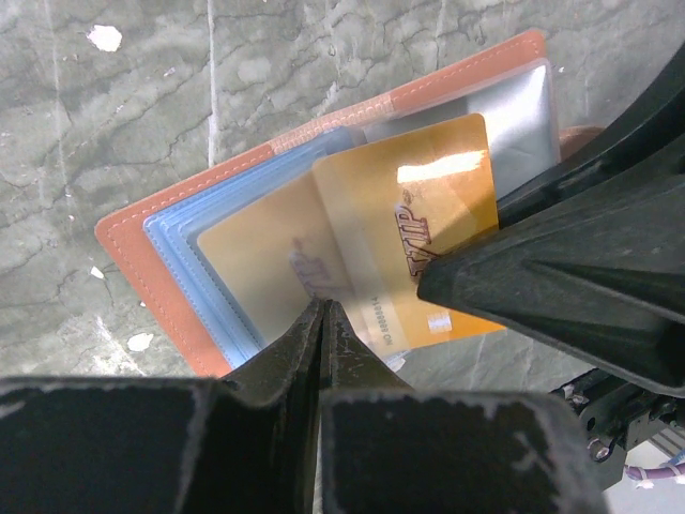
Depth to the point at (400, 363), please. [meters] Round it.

Around 0.19 m.

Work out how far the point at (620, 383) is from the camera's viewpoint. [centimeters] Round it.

Around 25 cm.

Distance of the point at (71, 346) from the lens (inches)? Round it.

Around 5 in.

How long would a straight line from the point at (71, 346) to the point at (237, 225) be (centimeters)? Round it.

Around 7 cm.

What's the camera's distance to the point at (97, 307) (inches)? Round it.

Around 5 in.

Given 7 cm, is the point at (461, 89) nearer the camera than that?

No.

